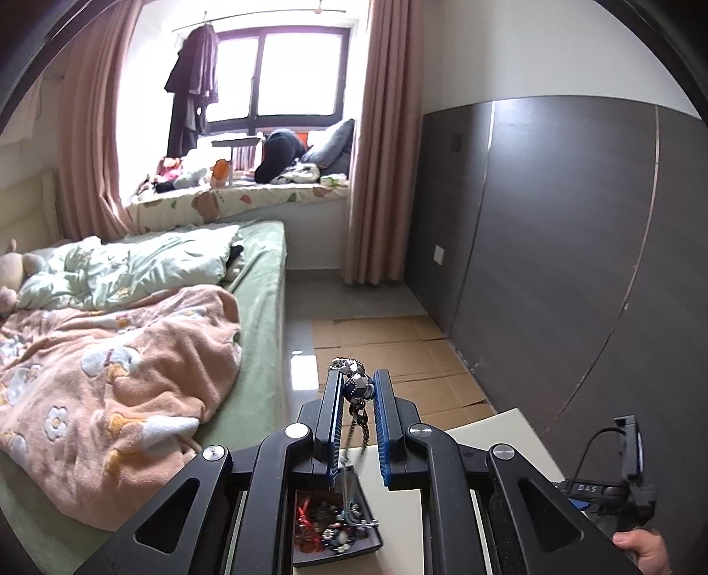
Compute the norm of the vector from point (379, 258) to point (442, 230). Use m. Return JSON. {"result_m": 0.46}
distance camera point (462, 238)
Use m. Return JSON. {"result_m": 1.19}
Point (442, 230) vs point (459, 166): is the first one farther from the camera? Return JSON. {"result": true}
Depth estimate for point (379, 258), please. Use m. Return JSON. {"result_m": 1.67}
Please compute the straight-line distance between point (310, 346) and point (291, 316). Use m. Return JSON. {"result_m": 0.27}
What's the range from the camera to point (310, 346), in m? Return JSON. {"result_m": 1.27}
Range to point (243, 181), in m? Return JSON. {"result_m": 1.57}
